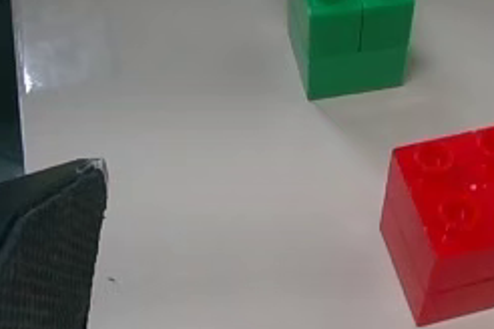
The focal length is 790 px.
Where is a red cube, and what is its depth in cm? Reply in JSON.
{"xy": [468, 217], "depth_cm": 17.5}
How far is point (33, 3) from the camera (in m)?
0.264
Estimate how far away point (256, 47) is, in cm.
25.2
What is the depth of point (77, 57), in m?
0.249
